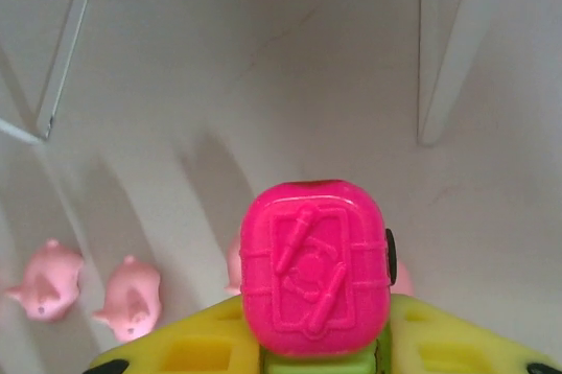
- Is the breadth of the pink-topped block located at (313, 242) smaller than 0.01 m?
= No
- Looking at this photo, what's the depth of the pink-topped block located at (313, 242) (m)? Leave out the unit.
= 0.067
